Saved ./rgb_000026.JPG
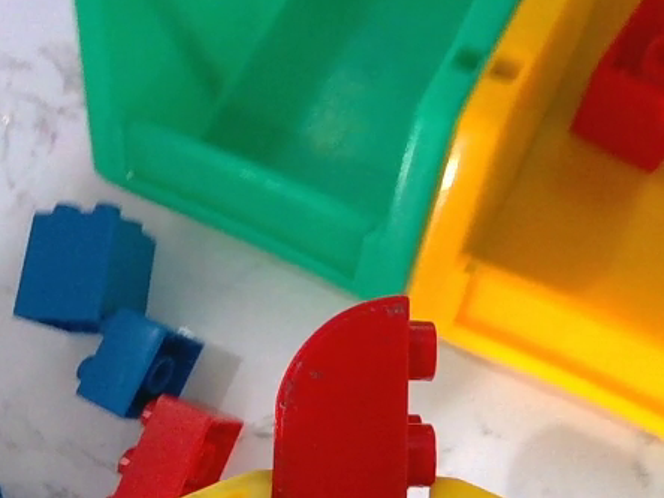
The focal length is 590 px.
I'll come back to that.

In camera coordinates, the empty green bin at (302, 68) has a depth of 25 centimeters.
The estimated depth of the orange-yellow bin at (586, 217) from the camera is 20 centimeters.
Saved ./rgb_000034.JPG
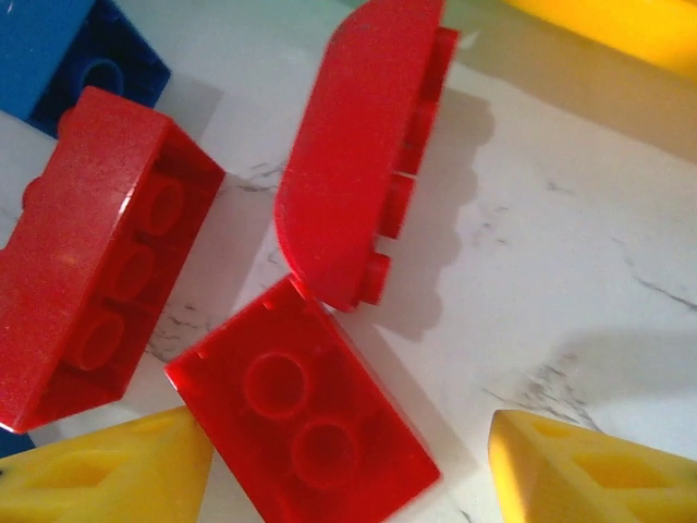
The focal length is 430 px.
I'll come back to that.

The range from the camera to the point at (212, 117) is 11 centimeters.
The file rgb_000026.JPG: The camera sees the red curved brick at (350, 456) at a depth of 8 centimeters.
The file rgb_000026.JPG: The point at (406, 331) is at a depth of 8 centimeters.
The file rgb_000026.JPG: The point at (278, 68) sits 25 centimeters from the camera.
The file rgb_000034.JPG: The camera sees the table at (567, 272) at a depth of 10 centimeters.
